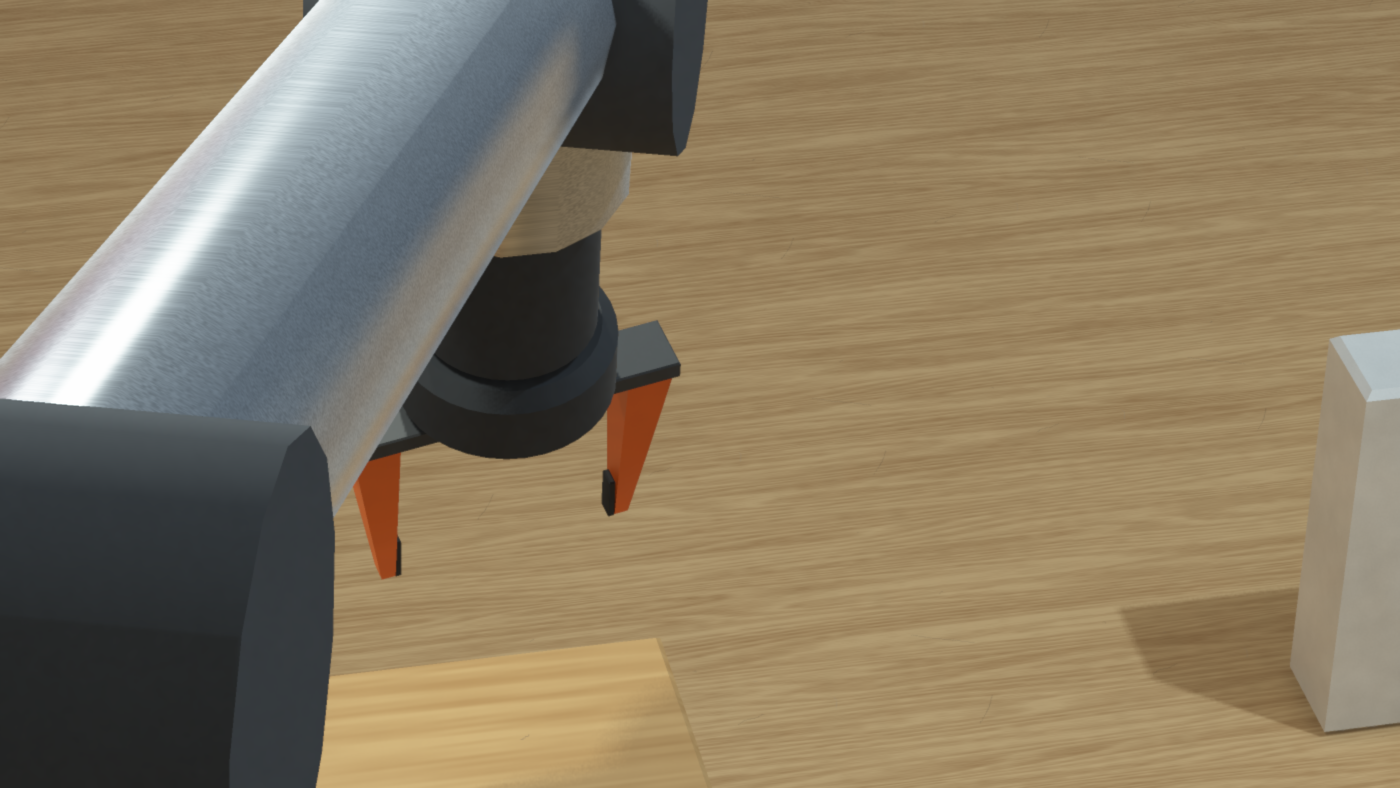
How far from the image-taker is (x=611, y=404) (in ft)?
4.27

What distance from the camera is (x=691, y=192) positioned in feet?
9.36

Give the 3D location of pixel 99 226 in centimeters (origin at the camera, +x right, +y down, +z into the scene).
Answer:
(-37.0, -10.3, 280.7)

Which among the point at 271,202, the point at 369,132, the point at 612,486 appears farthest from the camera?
the point at 612,486

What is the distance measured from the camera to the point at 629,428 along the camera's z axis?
4.252 feet

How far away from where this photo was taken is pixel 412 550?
2.54 meters

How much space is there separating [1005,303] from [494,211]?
1.82 meters

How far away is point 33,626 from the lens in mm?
677

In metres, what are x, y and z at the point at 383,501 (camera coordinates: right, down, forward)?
(-0.089, 0.030, 1.277)

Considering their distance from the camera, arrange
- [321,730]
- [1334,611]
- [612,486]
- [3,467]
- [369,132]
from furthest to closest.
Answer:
[1334,611], [612,486], [369,132], [321,730], [3,467]

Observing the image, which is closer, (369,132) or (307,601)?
(307,601)

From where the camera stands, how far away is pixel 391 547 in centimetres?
129.8

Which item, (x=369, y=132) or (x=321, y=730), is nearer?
(x=321, y=730)

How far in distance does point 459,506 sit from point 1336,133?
2.262 ft

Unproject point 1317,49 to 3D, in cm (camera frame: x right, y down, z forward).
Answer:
(40.9, -22.8, 301.6)

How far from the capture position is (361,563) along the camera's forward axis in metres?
2.53

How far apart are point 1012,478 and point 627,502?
1.30 metres

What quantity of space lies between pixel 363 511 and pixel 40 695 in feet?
1.99

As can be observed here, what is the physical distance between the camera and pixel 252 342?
793mm

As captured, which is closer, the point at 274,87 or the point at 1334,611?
the point at 274,87

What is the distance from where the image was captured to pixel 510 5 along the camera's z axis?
1.02 metres

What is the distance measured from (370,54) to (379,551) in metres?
0.36

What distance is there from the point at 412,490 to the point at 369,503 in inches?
51.74
